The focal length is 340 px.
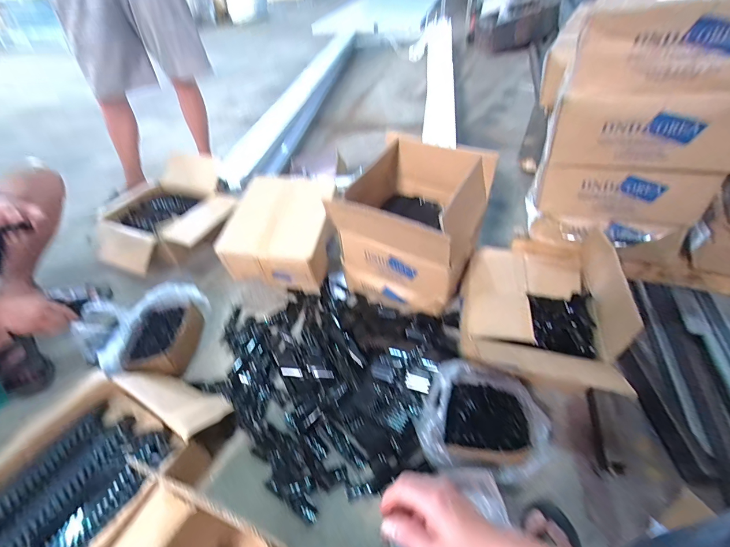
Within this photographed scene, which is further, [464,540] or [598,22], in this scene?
[598,22]

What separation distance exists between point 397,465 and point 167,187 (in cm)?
133.9

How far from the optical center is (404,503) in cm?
37.7

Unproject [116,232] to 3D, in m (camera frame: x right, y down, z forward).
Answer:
(-0.870, -0.145, 1.187)

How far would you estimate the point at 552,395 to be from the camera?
77.2 cm

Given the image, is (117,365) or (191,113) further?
(191,113)

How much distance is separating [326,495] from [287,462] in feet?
0.354

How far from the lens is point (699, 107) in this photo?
59.4 cm

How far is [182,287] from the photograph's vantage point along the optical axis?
103.3 cm

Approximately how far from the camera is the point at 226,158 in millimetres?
1399

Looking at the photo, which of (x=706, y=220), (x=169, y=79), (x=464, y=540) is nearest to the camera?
(x=464, y=540)

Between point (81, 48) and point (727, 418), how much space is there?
2.070m

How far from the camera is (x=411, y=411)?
727 millimetres

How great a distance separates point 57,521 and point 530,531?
2.823ft

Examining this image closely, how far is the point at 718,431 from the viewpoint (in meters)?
0.671

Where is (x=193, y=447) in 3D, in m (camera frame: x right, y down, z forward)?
(-0.377, 0.383, 0.745)

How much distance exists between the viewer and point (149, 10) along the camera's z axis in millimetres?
1130

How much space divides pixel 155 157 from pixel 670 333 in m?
1.926

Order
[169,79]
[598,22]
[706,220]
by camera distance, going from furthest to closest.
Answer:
[169,79] → [706,220] → [598,22]

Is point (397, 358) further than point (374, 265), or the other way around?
point (374, 265)

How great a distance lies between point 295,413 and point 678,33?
1047mm

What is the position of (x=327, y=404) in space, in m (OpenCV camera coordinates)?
(-0.088, 0.305, 0.786)

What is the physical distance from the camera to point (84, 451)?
2.284 ft
